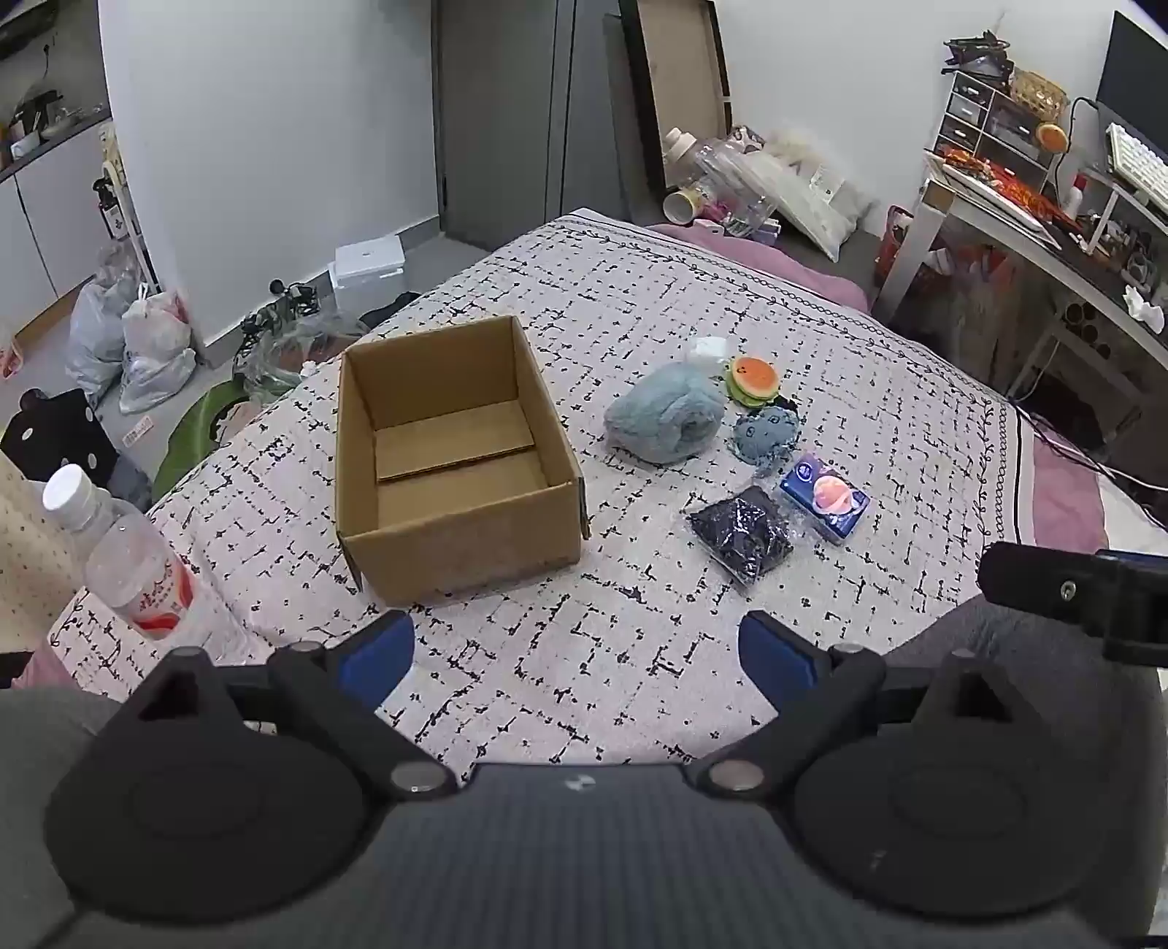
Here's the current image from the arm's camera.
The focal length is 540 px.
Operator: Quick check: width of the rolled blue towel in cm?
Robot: Roughly 9.4 cm.
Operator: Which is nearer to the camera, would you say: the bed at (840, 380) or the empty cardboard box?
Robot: The empty cardboard box.
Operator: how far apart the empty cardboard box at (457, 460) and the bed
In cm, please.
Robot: Roughly 41.4 cm.
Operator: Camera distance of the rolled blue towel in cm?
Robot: Roughly 41.6 cm.
